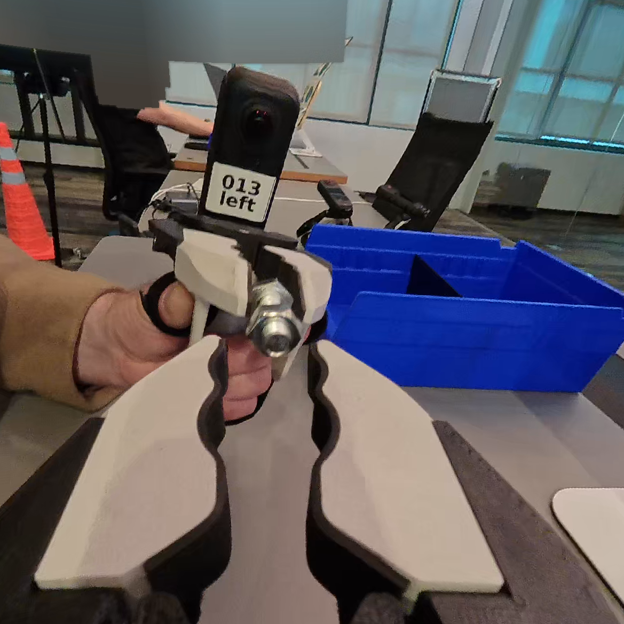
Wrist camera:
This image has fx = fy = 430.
Q1. Need depth of the blue plastic bin at x=472, y=329 from the camera.
Options: 0.21 m | 0.40 m | 0.76 m
A1. 0.40 m

Q2. Is the separation between the bolt at x=275, y=337 and the camera under 0.06 m?
Options: Yes | No
A2. No

Q3. Tell me the distance from the viewpoint to the orange cone at x=21, y=201.
Options: 0.52 m | 1.10 m | 2.32 m
A3. 2.32 m

Q4. Tell me: point x=490, y=576 or point x=36, y=286, which is nearer the camera?
Options: point x=36, y=286 | point x=490, y=576
A4. point x=490, y=576

